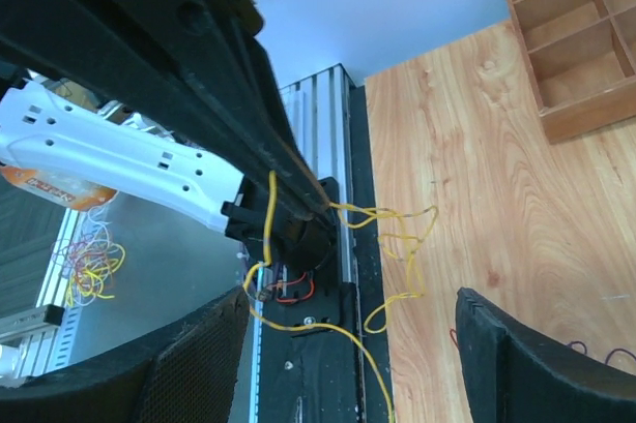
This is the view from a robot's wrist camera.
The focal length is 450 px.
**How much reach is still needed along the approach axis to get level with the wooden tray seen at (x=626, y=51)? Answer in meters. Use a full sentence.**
In the pointing direction, the distance still to close between the jaws and the wooden tray seen at (x=626, y=51) is 0.323 m.

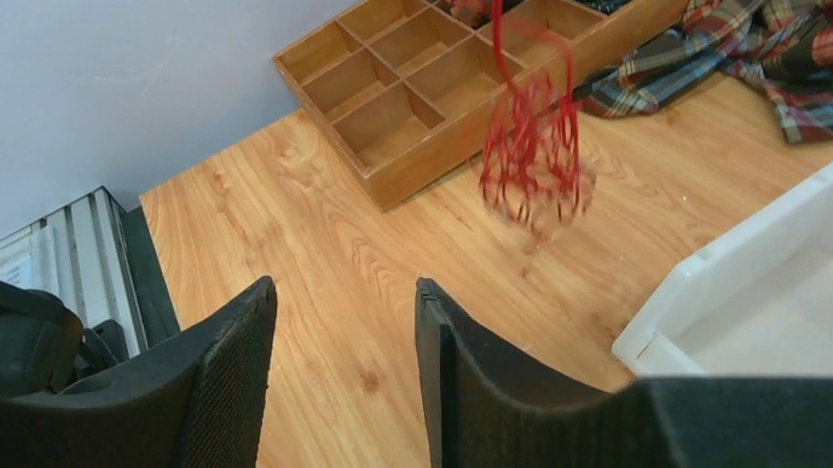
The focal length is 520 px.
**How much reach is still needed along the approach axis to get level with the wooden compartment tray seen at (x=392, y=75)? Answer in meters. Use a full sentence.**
In the pointing direction, the distance still to close between the jaws and the wooden compartment tray seen at (x=392, y=75) is 0.368 m.

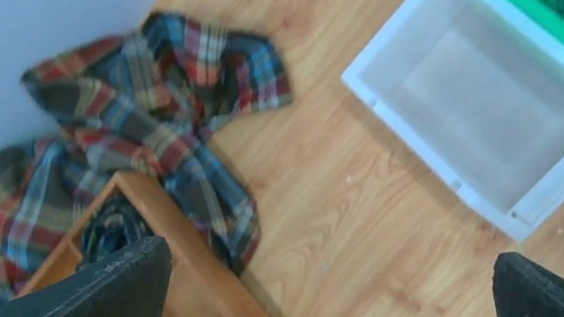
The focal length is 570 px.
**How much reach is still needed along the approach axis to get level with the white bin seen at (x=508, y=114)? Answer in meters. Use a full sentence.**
In the pointing direction, the distance still to close between the jaws and the white bin seen at (x=508, y=114) is 0.258 m.

